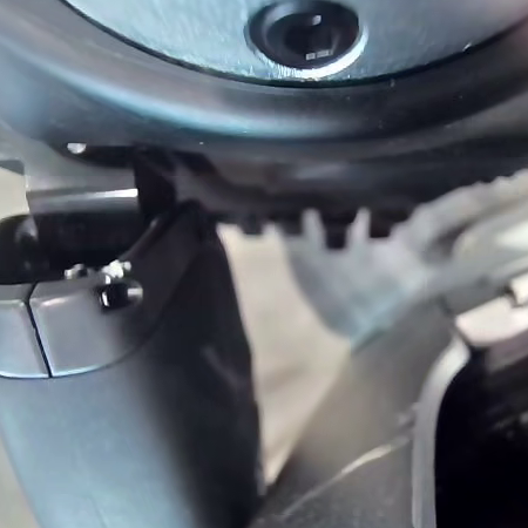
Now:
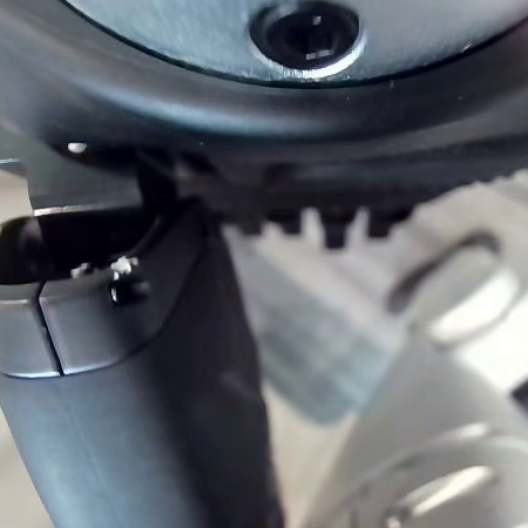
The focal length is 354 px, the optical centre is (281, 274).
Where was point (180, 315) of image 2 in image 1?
on the gripper
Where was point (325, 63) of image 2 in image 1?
moved
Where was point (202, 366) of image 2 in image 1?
on the gripper
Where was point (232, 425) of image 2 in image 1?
on the gripper
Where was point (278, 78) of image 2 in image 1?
moved
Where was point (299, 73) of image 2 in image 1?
moved
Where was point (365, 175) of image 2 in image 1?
on the gripper
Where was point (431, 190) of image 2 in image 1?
on the gripper
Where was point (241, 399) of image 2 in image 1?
on the gripper
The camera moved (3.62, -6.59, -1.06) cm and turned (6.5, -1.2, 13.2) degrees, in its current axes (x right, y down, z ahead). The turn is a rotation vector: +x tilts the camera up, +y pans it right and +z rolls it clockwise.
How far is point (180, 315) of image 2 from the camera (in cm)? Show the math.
Same point in image 1: it moves with the camera, so can't triangulate
Depth ≈ 5.7 cm
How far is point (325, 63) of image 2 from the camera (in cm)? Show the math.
Same point in image 1: it moved, so can't triangulate
Depth ≈ 5.2 cm
